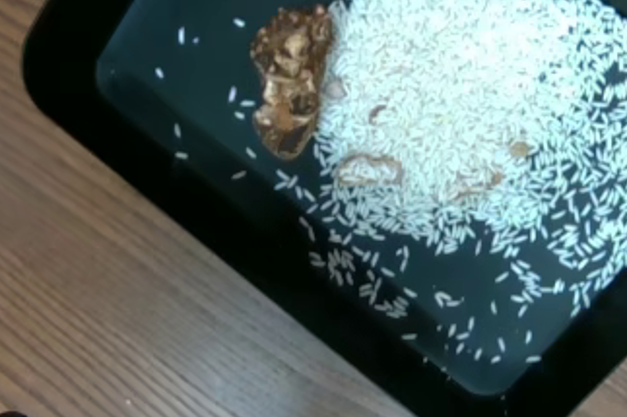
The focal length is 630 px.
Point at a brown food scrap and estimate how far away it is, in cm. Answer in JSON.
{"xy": [290, 49], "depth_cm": 25.3}
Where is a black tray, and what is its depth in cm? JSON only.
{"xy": [497, 410], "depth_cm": 28.6}
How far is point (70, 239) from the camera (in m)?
0.320
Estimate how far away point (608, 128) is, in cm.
26.1
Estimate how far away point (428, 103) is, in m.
0.271
